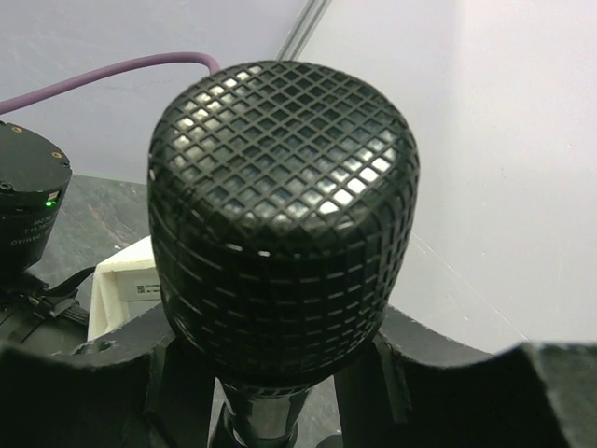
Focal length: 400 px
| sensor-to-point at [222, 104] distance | 2.7 inches. |
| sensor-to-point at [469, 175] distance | 24.8 inches. |
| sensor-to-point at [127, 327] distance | 3.4 inches. |
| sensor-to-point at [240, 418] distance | 4.2 inches. |
